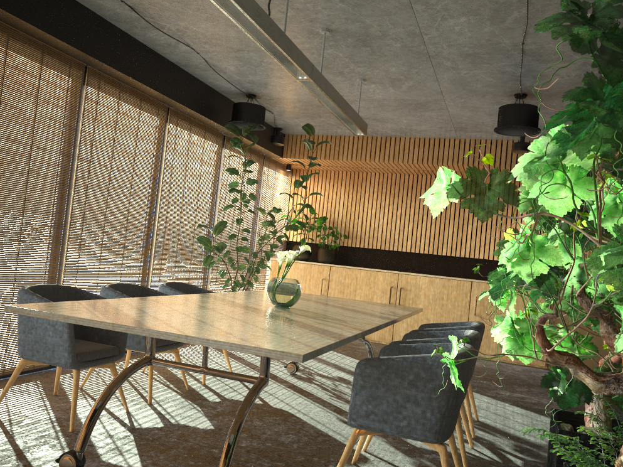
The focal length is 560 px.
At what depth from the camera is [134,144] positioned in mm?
6429

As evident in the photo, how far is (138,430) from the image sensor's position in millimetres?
4014

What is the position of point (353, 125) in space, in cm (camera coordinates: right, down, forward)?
(47, -121, 623)

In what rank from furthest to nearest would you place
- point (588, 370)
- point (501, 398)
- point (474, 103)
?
point (474, 103)
point (501, 398)
point (588, 370)

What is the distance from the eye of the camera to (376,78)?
6408 mm

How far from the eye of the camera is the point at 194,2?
489cm

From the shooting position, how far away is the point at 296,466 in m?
3.64

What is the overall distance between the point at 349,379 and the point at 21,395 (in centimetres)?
343

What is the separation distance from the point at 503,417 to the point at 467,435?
1.30 m

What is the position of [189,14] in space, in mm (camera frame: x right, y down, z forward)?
(-1134, -2032, 5155)

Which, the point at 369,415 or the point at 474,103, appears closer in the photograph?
the point at 369,415

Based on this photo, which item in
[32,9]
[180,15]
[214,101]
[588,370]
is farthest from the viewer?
[214,101]

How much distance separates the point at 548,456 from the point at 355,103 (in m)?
6.00

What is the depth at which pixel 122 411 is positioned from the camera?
14.5 ft

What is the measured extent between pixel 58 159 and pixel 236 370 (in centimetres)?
294

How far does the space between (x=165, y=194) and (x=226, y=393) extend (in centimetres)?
289

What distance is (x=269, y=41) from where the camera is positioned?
4.01 meters

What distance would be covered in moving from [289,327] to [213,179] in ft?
16.7

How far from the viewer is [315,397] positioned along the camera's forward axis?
5.51 meters

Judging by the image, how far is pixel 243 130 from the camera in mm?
7588

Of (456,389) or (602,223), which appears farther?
(456,389)

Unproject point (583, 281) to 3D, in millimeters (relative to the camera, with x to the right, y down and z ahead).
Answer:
(741, 131, 1516)

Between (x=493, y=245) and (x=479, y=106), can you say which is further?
(x=493, y=245)
